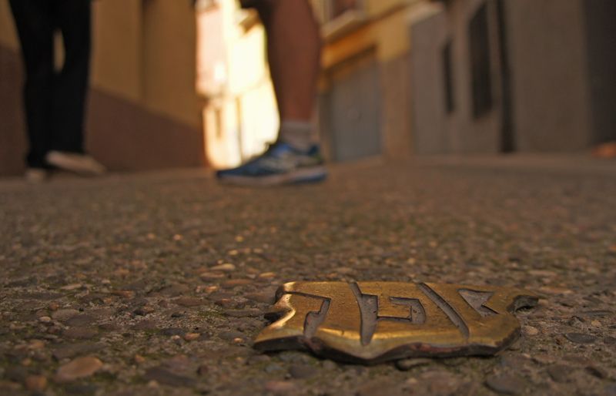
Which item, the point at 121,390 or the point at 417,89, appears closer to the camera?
the point at 121,390

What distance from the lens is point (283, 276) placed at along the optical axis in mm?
886

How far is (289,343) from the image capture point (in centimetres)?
58

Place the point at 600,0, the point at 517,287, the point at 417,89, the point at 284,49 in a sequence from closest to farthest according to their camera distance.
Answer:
1. the point at 517,287
2. the point at 284,49
3. the point at 600,0
4. the point at 417,89

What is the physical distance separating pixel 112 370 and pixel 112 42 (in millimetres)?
5252

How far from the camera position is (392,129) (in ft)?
35.7

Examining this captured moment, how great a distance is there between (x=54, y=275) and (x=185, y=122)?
21.8 ft

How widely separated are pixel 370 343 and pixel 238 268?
41 cm

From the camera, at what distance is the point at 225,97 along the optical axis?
1655 centimetres

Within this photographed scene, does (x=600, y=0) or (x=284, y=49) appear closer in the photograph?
(x=284, y=49)

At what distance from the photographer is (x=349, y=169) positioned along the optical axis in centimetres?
413

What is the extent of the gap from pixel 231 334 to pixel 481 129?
648cm

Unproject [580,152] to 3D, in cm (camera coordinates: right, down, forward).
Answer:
(200, -33, 401)

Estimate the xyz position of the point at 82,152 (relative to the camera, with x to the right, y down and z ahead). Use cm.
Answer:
(-110, -22, 267)

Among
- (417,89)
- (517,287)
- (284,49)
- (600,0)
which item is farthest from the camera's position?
(417,89)

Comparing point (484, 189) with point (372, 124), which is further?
point (372, 124)

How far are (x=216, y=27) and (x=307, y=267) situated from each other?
16392 millimetres

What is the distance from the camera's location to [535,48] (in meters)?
4.82

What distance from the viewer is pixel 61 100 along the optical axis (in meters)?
2.56

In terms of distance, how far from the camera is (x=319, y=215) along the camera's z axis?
1.47 metres

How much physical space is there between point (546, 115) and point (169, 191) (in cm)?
380

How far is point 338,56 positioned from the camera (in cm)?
1258

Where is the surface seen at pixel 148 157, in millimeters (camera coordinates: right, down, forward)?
(-1742, -441, 5934)
